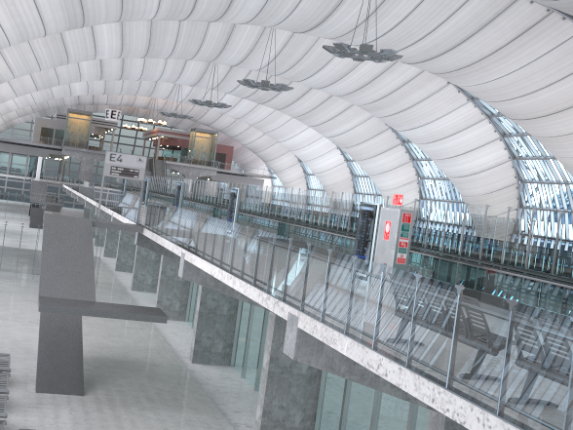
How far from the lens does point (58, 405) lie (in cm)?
2454

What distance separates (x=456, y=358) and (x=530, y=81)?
150 ft

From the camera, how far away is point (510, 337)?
310 inches

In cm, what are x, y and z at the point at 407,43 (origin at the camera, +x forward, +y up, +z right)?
(5093, 1009, 712)

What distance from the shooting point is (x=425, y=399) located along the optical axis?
366 inches

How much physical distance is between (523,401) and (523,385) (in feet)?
0.43

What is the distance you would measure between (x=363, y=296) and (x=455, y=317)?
2.41m

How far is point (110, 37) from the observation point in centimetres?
6178

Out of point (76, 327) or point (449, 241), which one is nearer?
point (449, 241)

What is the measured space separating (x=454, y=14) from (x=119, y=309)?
98.0ft

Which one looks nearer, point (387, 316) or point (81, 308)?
point (387, 316)

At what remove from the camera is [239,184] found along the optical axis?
145 ft

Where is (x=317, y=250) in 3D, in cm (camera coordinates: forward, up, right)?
(1308, -53, 46)

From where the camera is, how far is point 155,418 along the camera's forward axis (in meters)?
24.6

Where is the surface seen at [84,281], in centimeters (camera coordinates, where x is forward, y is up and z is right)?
(2659, -205, -627)

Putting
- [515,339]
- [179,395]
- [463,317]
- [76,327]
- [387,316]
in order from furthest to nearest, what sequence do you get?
[76,327], [179,395], [387,316], [463,317], [515,339]

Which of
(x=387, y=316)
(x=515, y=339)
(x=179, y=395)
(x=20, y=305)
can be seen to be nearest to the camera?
(x=515, y=339)

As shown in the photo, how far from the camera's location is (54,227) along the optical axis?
96.9 feet

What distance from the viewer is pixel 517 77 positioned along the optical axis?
51779 millimetres

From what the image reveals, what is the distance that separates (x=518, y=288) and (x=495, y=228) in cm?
409

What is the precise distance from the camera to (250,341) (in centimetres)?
3179

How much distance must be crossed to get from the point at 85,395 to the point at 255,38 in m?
42.0

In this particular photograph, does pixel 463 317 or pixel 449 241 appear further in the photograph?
pixel 449 241
